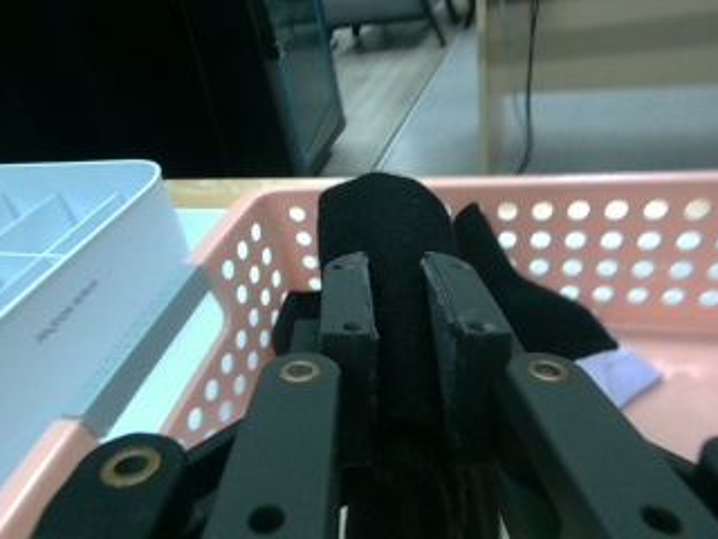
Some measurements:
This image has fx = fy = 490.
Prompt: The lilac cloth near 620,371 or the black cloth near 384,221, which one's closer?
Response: black cloth

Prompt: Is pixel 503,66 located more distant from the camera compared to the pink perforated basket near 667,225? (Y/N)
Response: Y

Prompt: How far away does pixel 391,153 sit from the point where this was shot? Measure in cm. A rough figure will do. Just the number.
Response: 184

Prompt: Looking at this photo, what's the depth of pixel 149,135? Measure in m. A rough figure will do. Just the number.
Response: 1.37

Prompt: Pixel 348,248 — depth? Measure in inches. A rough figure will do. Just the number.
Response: 5

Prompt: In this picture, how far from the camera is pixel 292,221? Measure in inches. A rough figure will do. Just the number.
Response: 10

